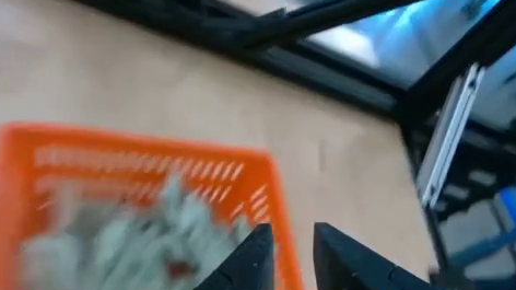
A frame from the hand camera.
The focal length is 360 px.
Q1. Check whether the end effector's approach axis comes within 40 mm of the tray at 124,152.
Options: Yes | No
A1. No

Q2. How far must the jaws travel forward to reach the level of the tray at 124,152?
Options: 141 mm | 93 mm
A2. 93 mm

